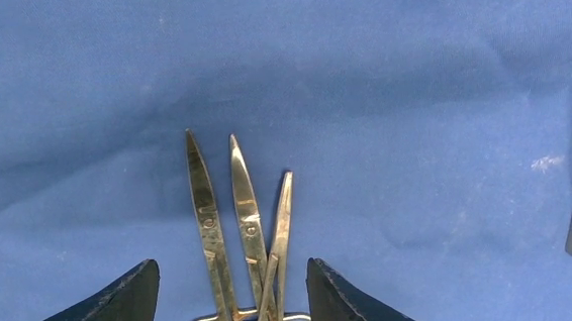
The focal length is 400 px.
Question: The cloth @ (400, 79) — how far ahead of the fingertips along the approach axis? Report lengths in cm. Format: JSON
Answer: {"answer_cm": 5.7}

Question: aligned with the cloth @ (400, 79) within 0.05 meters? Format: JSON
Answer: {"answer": false}

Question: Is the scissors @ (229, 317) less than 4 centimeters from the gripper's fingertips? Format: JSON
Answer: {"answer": false}

